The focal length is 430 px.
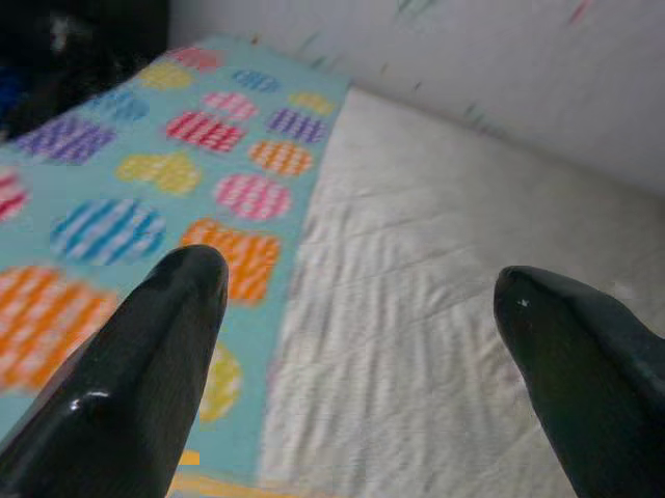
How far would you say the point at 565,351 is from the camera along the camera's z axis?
0.243ft

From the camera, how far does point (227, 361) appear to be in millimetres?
443

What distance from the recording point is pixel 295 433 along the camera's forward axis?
1.345ft

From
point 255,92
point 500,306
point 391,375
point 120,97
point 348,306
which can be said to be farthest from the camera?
point 255,92

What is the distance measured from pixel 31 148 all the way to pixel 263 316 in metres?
0.432

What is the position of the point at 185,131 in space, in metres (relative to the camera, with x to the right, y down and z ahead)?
(-0.276, -0.214, 0.772)

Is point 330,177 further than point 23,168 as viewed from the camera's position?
Yes

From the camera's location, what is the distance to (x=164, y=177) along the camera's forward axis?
650mm

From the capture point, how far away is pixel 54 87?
0.847 metres

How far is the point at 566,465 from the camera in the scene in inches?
3.00

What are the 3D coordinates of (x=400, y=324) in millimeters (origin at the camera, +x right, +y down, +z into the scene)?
(85, 101, 567)

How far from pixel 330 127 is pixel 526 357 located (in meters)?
0.946

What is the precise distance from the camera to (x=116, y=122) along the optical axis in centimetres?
72.5

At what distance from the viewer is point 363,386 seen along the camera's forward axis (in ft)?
1.553

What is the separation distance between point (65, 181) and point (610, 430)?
0.673 meters

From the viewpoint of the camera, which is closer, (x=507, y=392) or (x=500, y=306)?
(x=500, y=306)

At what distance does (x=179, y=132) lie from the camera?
2.498 ft

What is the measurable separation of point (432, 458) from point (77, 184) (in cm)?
56.7

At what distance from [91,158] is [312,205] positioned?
1.125ft

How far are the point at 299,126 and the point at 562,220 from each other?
0.651 meters

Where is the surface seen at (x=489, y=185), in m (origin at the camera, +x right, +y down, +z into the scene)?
(0.369, -0.153, 1.024)

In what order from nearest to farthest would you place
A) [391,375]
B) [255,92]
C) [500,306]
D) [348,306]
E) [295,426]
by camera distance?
[500,306] < [295,426] < [391,375] < [348,306] < [255,92]

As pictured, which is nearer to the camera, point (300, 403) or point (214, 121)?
point (300, 403)
